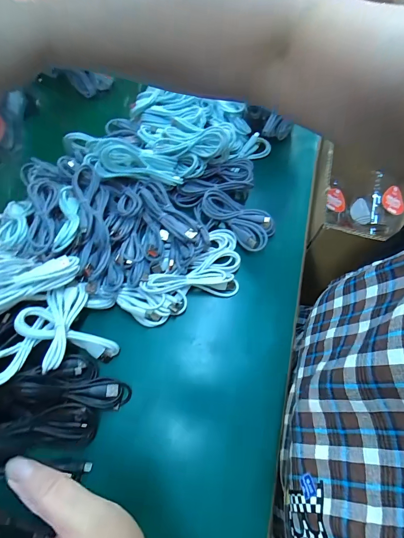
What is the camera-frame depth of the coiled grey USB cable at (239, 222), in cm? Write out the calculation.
Opposite edges: (205, 192), (267, 243)
Physical size across the view ≈ 11.2 cm
Size in pixels = √((267 - 205)² + (243 - 192)²) = 80 px
Focal length ≈ 300 px
Distance = focal length × physical size / size in pixels = 300 × 11.2 / 80 = 42.0 cm
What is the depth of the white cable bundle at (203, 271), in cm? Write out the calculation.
Opposite edges: (141, 286), (238, 286)
Physical size across the view ≈ 13.0 cm
Size in pixels = 238 - 141 = 97 px
Distance = focal length × physical size / size in pixels = 300 × 13.0 / 97 = 40.2 cm
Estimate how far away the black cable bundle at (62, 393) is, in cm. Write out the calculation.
Opposite edges: (9, 392), (131, 393)
Physical size across the view ≈ 13.1 cm
Size in pixels = √((131 - 9)² + (393 - 392)²) = 122 px
Distance = focal length × physical size / size in pixels = 300 × 13.1 / 122 = 32.2 cm
